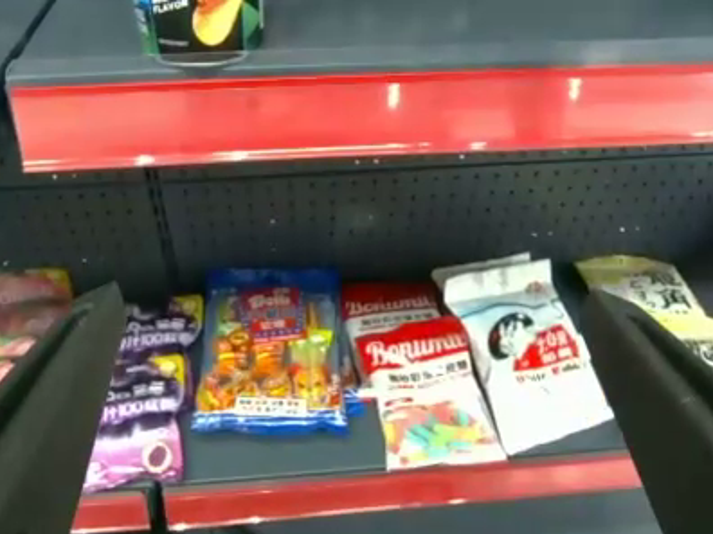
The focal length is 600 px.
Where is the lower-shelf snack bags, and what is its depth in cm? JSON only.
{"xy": [276, 351], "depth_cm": 67.4}
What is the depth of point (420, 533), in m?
0.973
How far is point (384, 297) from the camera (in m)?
0.769
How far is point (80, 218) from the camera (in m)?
0.707
